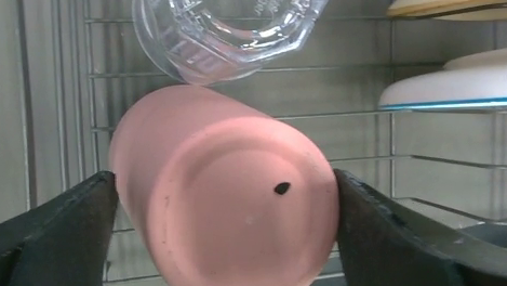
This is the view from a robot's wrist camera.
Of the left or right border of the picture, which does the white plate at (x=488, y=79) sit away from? left
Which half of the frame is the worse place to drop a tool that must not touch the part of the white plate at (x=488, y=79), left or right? right
